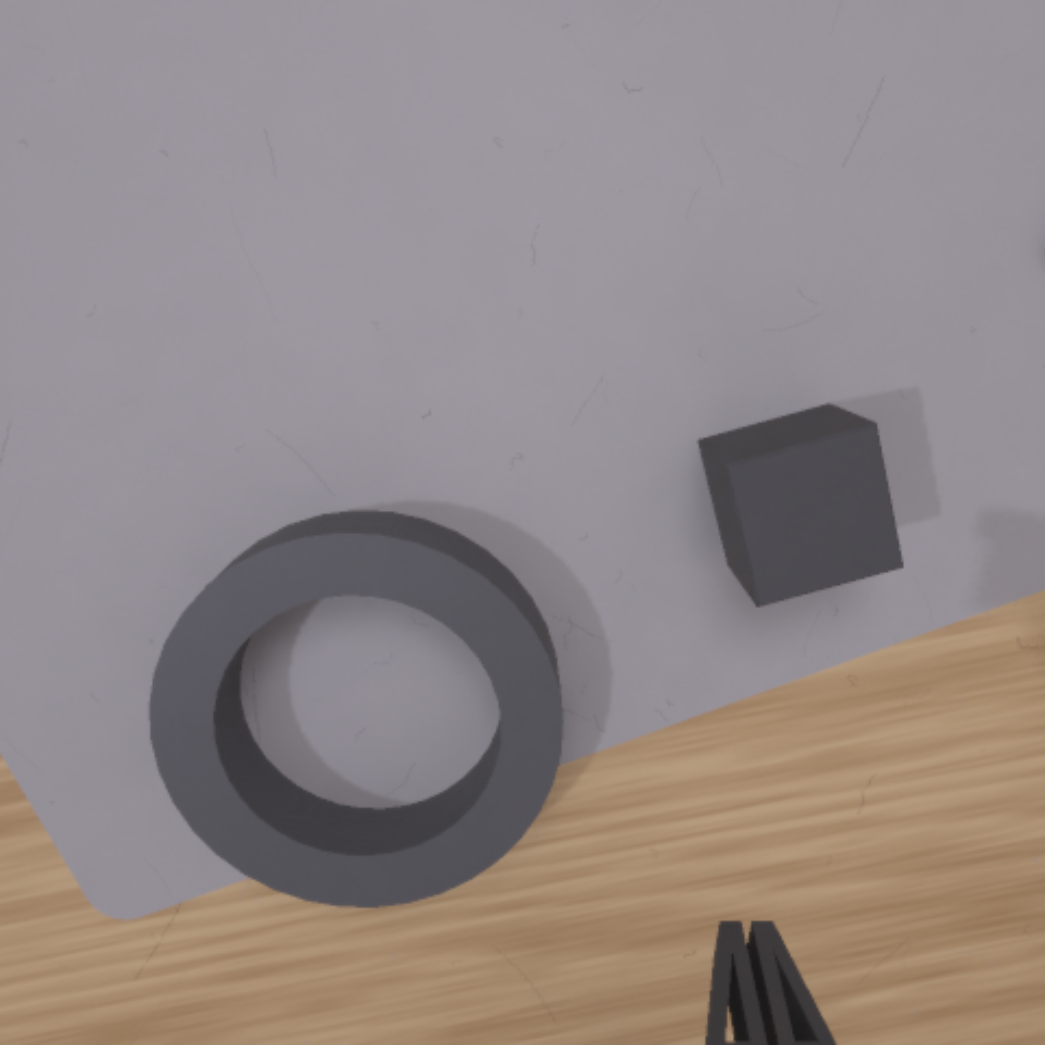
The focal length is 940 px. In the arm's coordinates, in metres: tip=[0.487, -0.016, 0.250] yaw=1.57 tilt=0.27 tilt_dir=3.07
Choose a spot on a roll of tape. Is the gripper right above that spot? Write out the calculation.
Roll of tape: pixel (316, 828)
Going straight down, the gripper lands at: (624, 579)
Gap right in the image ≈ -0.086 m
Gap up in the image ≈ -0.071 m
Image right, in the arm's axes = (cos(yaw), sin(yaw)) = (cos(1.57), sin(1.57)) = (0.001, 1.000)
Image up, in the arm's axes = (-sin(yaw), cos(yaw)) = (-1.000, 0.001)
Move = gap right · image right + gap up · image up = -0.086 · (0.001, 1.000) + (-0.071) · (-1.000, 0.001) = (0.071, -0.086) m
New position = tip + move = (0.487, -0.016) + (0.071, -0.086) = (0.558, -0.102) m
Distance to move = √(0.071² + (-0.086)²) = 0.112 m
Lined up (within 0.02 m)? 0.112 ≥ 0.02, so no
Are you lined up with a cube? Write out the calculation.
Cube: pixel (802, 501)
Going straight down, the gripper lands at: (624, 579)
Gap right in the image ≈ 0.037 m
Gap up in the image ≈ 0.032 m
Image right, in the arm's axes = (cos(yaw), sin(yaw)) = (cos(1.57), sin(1.57)) = (0.001, 1.000)
Image up, in the arm's axes = (-sin(yaw), cos(yaw)) = (-1.000, 0.001)
Move = gap right · image right + gap up · image up = 0.037 · (0.001, 1.000) + 0.032 · (-1.000, 0.001) = (-0.032, 0.037) m
New position = tip + move = (0.487, -0.016) + (-0.032, 0.037) = (0.455, 0.021) m
Distance to move = √((-0.032)² + 0.037²) = 0.049 m
Lined up (within 0.02 m)? 0.049 ≥ 0.02, so no
